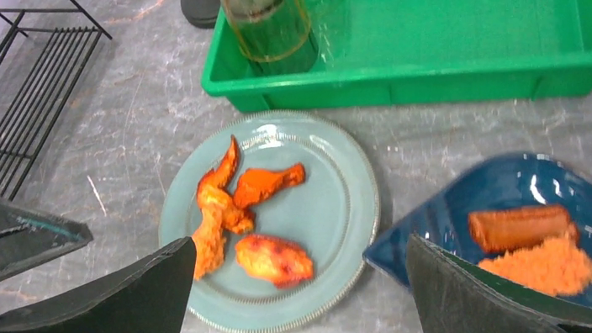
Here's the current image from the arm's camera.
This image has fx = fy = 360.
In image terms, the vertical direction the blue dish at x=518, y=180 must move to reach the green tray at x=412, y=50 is up.
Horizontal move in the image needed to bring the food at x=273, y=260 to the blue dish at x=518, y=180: right.
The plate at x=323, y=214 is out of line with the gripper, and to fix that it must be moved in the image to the left.
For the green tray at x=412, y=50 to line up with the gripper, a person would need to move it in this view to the left.
